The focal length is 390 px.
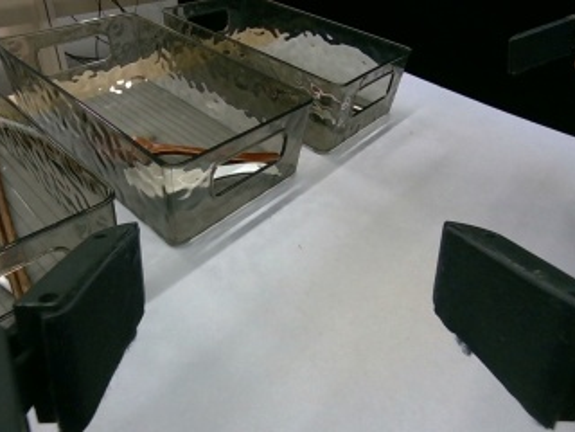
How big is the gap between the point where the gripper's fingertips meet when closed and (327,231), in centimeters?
21.6

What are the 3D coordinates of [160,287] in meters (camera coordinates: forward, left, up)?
(0.263, 0.088, -0.049)

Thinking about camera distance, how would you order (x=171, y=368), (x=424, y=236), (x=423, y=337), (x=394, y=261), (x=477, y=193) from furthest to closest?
1. (x=477, y=193)
2. (x=424, y=236)
3. (x=394, y=261)
4. (x=423, y=337)
5. (x=171, y=368)

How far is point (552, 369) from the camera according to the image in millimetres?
65

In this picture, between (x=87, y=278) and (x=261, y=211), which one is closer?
(x=87, y=278)

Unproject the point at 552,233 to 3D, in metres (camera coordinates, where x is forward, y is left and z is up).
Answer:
(0.369, -0.239, -0.015)

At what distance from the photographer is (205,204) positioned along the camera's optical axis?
285 millimetres

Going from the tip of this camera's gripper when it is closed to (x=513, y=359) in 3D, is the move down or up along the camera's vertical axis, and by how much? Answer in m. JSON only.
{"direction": "down", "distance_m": 0.018}

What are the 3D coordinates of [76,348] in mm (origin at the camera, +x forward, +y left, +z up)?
(63, 36, -22)

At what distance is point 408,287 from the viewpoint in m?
0.30

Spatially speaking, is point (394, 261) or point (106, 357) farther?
point (394, 261)

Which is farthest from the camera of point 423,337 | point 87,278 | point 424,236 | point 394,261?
point 424,236

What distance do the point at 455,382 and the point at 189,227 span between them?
203 millimetres

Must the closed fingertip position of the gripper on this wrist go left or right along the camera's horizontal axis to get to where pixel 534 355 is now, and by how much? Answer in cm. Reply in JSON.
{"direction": "right", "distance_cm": 4.0}

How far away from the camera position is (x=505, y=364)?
0.246 feet

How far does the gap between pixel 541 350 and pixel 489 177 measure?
39.8cm

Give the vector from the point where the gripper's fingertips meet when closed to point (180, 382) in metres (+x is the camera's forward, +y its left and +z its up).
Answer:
(0.105, 0.063, -0.088)

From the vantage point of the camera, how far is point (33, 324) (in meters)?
0.06

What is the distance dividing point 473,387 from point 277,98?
0.27 meters

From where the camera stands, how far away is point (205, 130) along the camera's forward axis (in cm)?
40.5

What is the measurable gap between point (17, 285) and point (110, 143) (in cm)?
11.3

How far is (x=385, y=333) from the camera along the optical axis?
264 mm

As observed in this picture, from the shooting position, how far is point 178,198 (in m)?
0.26

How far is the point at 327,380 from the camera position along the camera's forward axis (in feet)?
0.77

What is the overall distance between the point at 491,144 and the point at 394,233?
224 millimetres

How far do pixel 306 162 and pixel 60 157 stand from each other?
0.22m

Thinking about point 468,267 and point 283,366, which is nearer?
point 468,267
